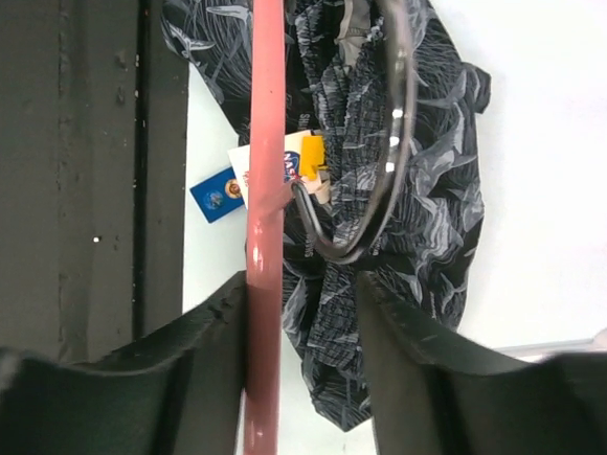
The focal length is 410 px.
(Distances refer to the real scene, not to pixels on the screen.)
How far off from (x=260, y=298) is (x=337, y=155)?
22.9 cm

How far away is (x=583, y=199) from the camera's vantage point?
0.44 m

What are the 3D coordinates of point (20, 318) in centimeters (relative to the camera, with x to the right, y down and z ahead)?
(-24.1, 7.8, 34.7)

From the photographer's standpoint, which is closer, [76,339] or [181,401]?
[181,401]

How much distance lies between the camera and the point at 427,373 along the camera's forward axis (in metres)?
0.06

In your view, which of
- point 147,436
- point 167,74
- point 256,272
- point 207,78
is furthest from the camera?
point 167,74

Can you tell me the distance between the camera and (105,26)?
0.34 m

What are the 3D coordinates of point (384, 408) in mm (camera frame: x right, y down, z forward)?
(20, 45, 101)

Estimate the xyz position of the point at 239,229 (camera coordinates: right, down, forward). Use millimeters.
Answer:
(-59, 2, 376)

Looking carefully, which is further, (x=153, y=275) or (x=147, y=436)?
(x=153, y=275)

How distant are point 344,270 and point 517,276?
216 millimetres

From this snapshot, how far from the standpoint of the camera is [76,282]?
35.4 cm

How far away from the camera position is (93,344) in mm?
362

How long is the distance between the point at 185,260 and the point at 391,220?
186 millimetres

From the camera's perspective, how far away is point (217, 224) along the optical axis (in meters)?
0.37

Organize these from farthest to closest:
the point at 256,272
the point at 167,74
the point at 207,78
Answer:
the point at 167,74
the point at 207,78
the point at 256,272

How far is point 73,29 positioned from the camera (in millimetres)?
336

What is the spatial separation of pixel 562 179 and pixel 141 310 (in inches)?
17.57

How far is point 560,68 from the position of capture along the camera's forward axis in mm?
418

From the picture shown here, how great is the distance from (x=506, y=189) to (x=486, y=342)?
164mm

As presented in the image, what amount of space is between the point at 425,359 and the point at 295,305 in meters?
0.28

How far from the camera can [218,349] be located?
0.313ft
